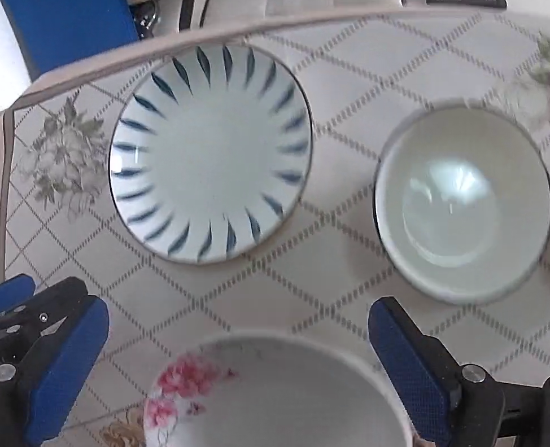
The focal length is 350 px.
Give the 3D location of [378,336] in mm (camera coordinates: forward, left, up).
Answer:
(107, -34, -37)

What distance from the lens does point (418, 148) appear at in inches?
8.28

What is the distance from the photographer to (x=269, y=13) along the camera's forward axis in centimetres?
60.0

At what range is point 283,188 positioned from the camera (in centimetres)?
26.0

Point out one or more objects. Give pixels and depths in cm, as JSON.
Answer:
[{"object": "blue-leaf plate", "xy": [209, 153], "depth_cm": 28.2}, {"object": "table", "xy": [331, 272], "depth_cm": 24.8}, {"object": "dark-rimmed white bowl", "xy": [463, 204], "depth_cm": 22.2}, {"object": "rose-patterned plate", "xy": [280, 441], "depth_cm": 22.7}]

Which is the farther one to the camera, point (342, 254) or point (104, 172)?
point (104, 172)

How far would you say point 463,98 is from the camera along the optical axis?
22.5 centimetres

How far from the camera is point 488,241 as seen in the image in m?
0.215

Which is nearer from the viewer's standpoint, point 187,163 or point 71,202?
point 187,163

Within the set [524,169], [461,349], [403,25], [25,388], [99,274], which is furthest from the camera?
[99,274]

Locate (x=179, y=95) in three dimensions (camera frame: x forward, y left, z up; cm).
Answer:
(28.8, 8.4, 11.4)

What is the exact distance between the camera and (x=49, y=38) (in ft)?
2.091

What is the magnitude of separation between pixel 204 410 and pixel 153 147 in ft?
0.756

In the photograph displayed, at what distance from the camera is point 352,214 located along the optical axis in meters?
0.246

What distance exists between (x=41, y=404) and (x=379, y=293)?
0.718 feet

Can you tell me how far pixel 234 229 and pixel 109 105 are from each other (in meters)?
0.198

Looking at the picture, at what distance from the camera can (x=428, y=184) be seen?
23.1 cm

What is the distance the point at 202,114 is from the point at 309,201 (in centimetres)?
12.0
